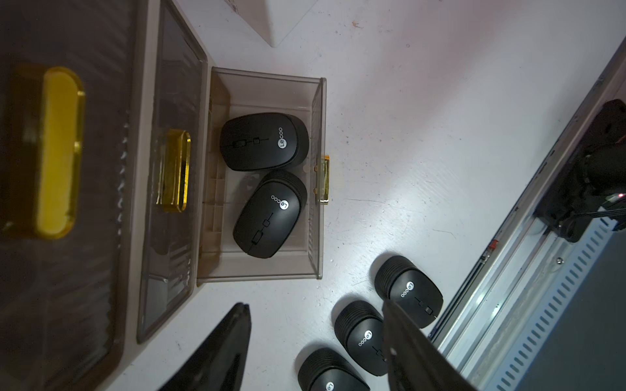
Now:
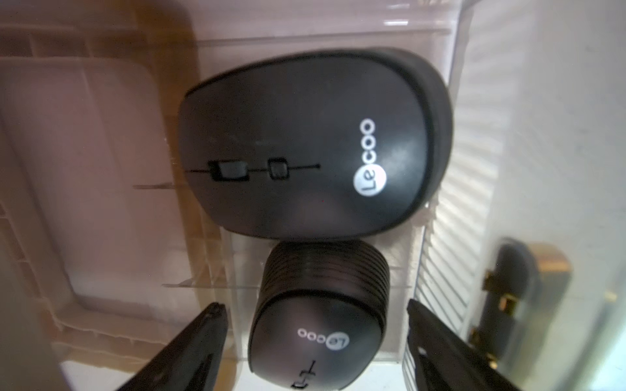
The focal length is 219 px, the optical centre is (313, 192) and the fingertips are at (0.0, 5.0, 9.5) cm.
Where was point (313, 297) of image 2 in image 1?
[276, 183]
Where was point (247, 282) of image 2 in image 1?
[234, 200]
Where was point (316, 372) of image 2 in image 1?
[270, 220]
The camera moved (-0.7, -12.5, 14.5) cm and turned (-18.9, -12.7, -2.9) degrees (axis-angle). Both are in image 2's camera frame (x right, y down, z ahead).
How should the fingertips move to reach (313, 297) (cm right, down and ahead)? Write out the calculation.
Same point in image 1: (276, 183)
Lens distortion: small
Without the rotation = (276, 183) rotated by (18.9, 12.7, 2.9) degrees = (327, 106)
Parallax in y = 106 − 297 = -191 px
Pixels from centre = 106 − 192 = -86 px
Depth = (focal length × move down − pixels from centre × move ahead) ÷ parallax = (219 × (-12.5) − (-86) × 14.5) ÷ (-191) = (-2737.5 − (-1247)) ÷ (-191) = -1490.5 ÷ (-191) = 7.8 cm
Right of the camera ≈ 0.0 cm
Down from the camera ≈ 3.5 cm
Offset = (right, down, depth) − fingertips = (0.0, 3.5, 7.8) − (0.0, 5.0, 9.5) = (0.0, -1.5, -1.7) cm
Is that point where the fingertips would close? no
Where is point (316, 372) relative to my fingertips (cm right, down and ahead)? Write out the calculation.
Same point in image 1: (270, 220)
Lens distortion: small
Without the rotation = (270, 220) rotated by (18.9, 12.7, 2.9) degrees = (320, 146)
Parallax in y = 146 − 372 = -226 px
Pixels from centre = 146 − 192 = -46 px
Depth = (focal length × move down − pixels from centre × move ahead) ÷ parallax = (219 × (-12.5) − (-46) × 14.5) ÷ (-226) = (-2737.5 − (-667)) ÷ (-226) = -2070.5 ÷ (-226) = 9.2 cm
Right of the camera ≈ 0.1 cm
Down from the camera ≈ 7.1 cm
Offset = (right, down, depth) − fingertips = (0.1, 7.1, 9.2) − (0.0, 5.0, 9.5) = (0.1, 2.1, -0.3) cm
Is that point where the fingertips would close? maybe
